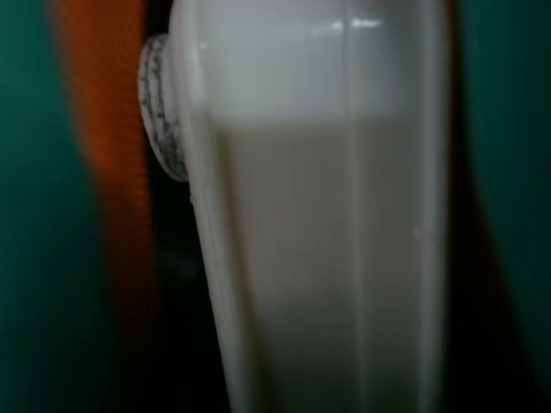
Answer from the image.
Input: How far is it from the spot at (163, 132) over to the spot at (154, 129)? (in mm) Tell me briefly.
Output: approx 2 mm
Input: Guess how far the spot at (92, 76) is from the lens. (in mm) Answer in a sentence.
Output: It's about 61 mm away.
Input: Depth to the spot at (115, 220), please. (in mm) Tell me briefly.
Output: Roughly 64 mm.
Input: If you measured straight from the spot at (535, 170) to the spot at (496, 98) with a ruler, what would you get? (in mm) Tell me briefly.
Output: Around 12 mm, point to point.
Input: How far back from the lens is the spot at (544, 212)? (in mm) Tell me briefly.
Output: 46 mm, roughly.
Input: Quick check: how far is the spot at (92, 76) from the spot at (115, 220)? (in mm) Answer in a sentence.
Output: It's about 27 mm.
Input: What is the distance between the camera and the spot at (154, 129)? (in mm) Answer in a sentence.
Output: It's 63 mm away.
